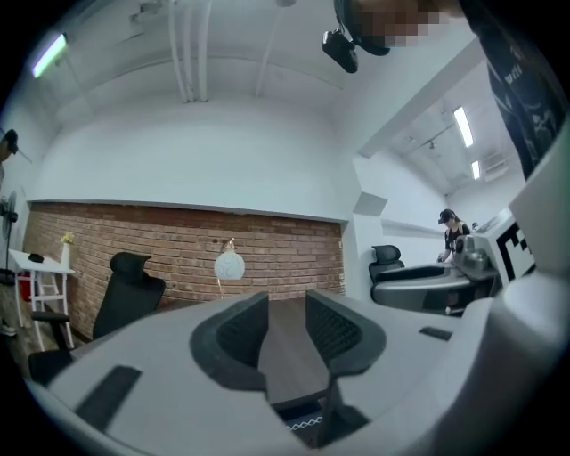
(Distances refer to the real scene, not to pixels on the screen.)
> How long would a straight line from the point at (x=289, y=334) to the point at (x=314, y=230) be?
876mm
> How much distance lies between the point at (x=369, y=295) and the point at (x=332, y=124), point to point?
2150mm
> How far apart, point to point, are the point at (x=297, y=331) and the point at (x=321, y=150)?
1573mm
> is the point at (x=321, y=150) closer than 3200mm to the camera
Yes or no?
Yes
> Depth estimate for the point at (x=314, y=230), please.
1189mm
